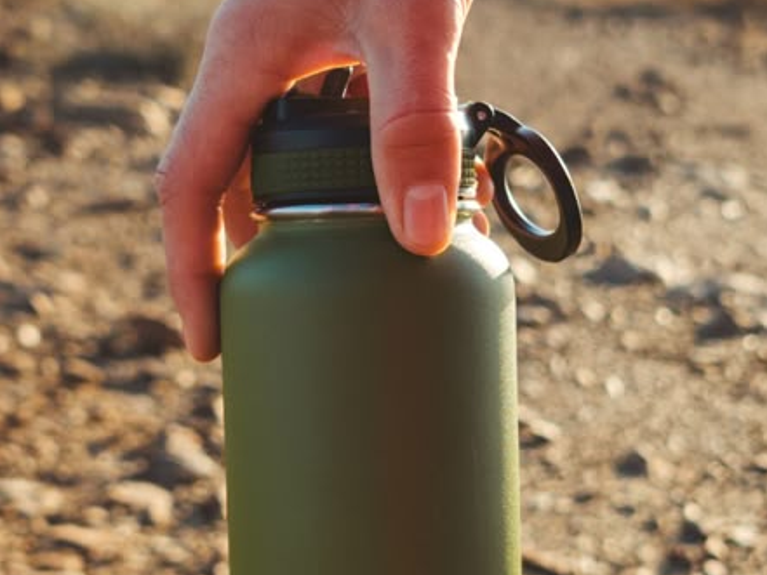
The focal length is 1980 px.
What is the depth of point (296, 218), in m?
0.647
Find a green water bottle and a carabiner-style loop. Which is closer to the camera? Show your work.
Green water bottle: at (378, 511), depth ≈ 62.6 cm
Carabiner-style loop: at (546, 165), depth ≈ 69.9 cm
Depths: 62.6 < 69.9
Closer to the camera: green water bottle
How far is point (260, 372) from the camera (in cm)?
64.0
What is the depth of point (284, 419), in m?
0.633
